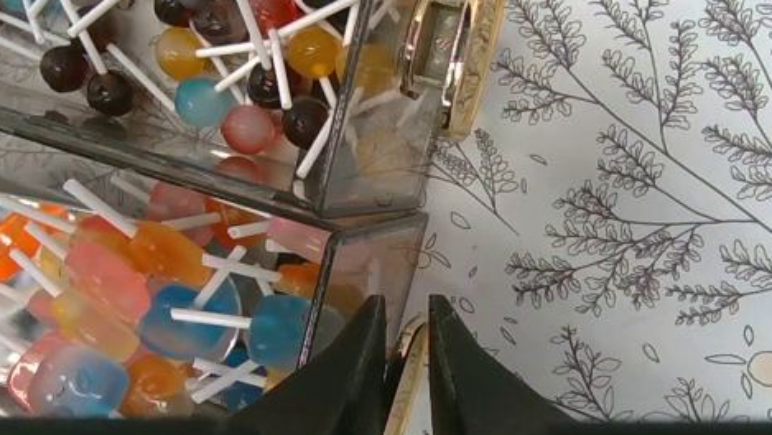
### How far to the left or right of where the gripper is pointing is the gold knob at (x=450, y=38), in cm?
0.9 cm right

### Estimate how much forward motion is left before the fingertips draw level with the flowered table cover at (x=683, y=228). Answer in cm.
2.3 cm

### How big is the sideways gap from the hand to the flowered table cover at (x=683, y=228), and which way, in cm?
7.0 cm right

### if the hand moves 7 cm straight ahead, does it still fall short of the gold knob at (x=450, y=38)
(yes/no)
no

